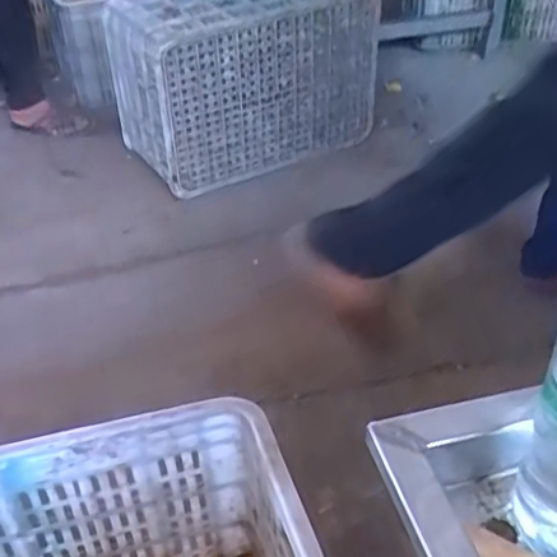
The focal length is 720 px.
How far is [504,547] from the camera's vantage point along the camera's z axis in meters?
0.413

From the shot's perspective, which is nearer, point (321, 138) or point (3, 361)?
point (3, 361)

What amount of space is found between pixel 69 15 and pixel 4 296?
2.568 feet

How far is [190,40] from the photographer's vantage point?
4.419 feet

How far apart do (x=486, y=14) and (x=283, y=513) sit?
1759 mm

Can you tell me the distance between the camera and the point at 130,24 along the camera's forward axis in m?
1.450

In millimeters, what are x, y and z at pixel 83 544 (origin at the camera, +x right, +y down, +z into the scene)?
(-213, 290, 757)

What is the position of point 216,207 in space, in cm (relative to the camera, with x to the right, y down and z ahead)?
(-13.8, -15.6, 158.3)

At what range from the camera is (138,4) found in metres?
1.417

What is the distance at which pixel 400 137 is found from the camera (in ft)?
5.547

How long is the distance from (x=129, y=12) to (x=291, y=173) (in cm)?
47.5

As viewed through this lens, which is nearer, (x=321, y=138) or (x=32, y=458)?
(x=32, y=458)

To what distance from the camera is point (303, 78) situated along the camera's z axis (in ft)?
4.968

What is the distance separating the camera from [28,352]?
4.179 feet

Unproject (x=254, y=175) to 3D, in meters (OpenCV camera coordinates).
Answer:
(-0.054, -0.224, 1.575)

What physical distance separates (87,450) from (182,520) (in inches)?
6.39

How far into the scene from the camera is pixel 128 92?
161.2cm

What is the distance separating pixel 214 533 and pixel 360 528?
0.186m

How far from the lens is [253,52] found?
1.427m

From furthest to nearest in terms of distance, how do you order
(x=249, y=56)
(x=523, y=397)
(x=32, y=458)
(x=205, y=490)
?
(x=249, y=56), (x=205, y=490), (x=32, y=458), (x=523, y=397)

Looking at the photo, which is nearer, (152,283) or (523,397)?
(523,397)

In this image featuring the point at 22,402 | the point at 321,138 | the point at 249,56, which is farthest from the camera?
the point at 321,138

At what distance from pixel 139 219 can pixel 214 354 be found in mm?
448
